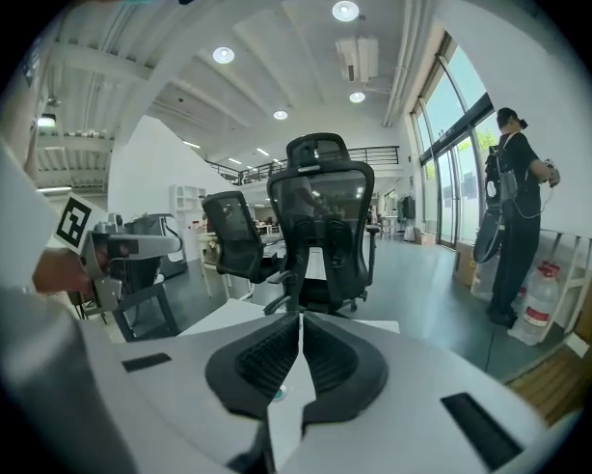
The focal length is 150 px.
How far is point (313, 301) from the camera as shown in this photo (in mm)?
705

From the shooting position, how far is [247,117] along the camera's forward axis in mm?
5186

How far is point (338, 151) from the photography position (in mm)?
593

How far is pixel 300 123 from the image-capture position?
17.045ft

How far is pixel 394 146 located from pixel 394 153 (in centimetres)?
30.6

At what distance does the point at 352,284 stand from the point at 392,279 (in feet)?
4.891

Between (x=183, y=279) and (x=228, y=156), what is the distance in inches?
263.07

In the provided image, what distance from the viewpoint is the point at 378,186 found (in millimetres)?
5313

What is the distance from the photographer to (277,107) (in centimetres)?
488.4

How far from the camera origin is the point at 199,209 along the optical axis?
144.35 inches

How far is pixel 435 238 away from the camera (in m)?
3.100

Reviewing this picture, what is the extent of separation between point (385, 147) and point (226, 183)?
6135 millimetres

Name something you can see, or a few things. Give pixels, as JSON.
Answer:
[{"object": "person", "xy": [510, 214]}, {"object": "round fitting", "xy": [281, 389]}]

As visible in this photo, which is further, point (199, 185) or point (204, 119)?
point (204, 119)

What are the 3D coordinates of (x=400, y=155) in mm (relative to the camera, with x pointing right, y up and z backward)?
(3972, 3138, -4409)

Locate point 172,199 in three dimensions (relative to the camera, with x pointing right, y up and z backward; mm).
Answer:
(-3074, 945, -2943)

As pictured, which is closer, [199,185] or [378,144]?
[199,185]

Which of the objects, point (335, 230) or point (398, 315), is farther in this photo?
point (398, 315)
